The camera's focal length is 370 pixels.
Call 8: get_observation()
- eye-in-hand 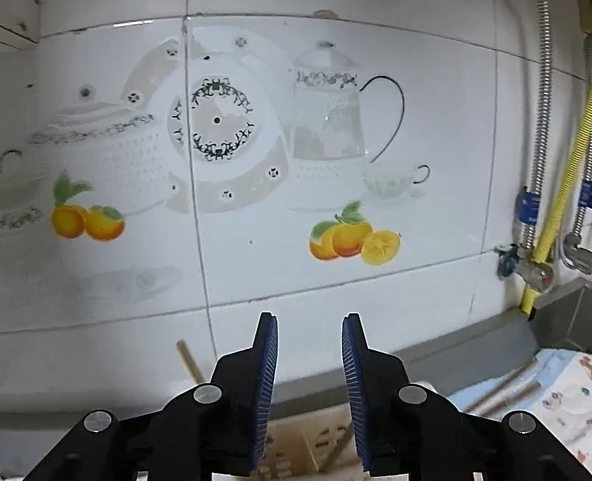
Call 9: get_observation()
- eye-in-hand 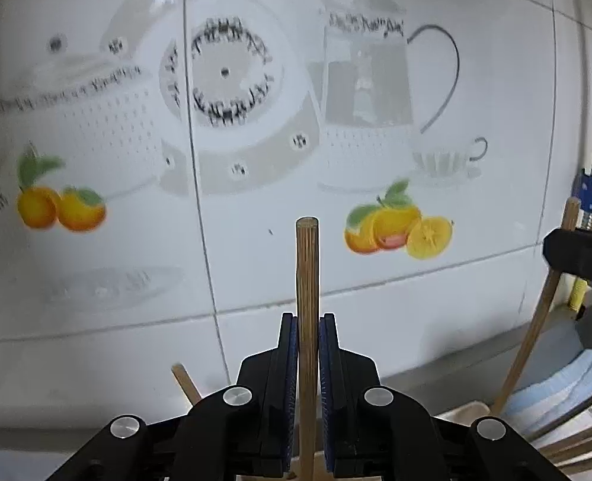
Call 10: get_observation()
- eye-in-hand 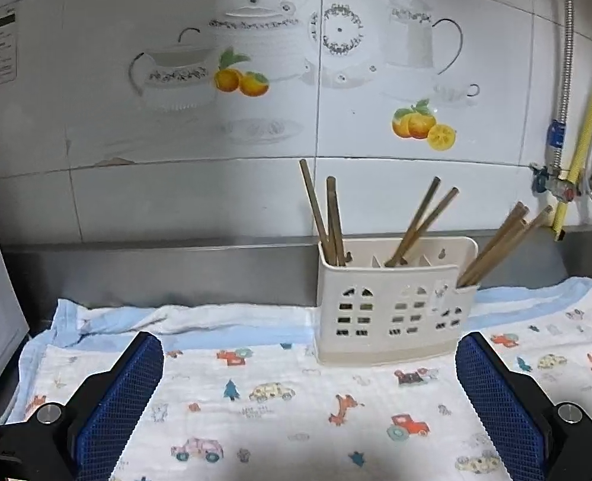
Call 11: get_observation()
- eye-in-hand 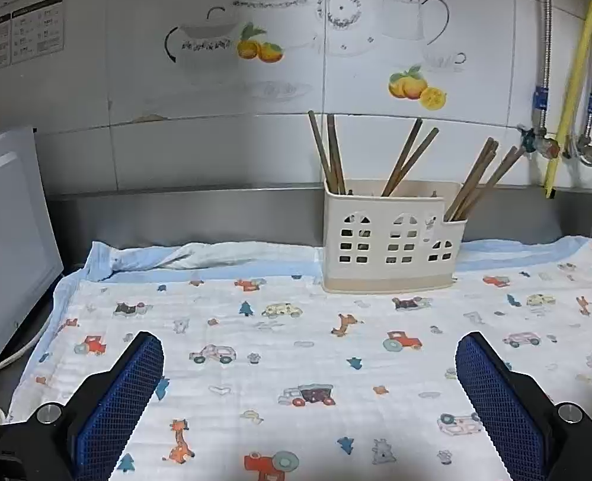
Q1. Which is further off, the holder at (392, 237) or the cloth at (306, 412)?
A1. The holder

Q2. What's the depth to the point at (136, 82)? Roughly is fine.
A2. Approx. 0.47 m

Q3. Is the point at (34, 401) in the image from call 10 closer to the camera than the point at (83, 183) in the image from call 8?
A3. No

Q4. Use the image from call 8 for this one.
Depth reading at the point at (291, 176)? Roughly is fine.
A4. Approx. 0.31 m

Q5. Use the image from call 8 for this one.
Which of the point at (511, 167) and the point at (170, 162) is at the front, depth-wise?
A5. The point at (170, 162)

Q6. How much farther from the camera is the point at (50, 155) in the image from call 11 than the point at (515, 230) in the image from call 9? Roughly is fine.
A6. 0.19 m

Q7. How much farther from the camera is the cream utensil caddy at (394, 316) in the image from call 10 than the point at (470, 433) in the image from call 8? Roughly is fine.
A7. 0.33 m

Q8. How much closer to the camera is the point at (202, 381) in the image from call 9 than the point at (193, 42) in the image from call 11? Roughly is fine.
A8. 0.18 m

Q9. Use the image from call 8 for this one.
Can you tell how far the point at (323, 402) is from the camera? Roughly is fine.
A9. Approx. 0.37 m

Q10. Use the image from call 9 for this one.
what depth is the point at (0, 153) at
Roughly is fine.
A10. Approx. 0.17 m

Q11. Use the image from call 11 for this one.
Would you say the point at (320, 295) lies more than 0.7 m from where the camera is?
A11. No

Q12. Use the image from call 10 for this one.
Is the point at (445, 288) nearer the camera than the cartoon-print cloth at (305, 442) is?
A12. No

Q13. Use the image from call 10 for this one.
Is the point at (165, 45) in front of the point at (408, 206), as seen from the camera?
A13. Yes

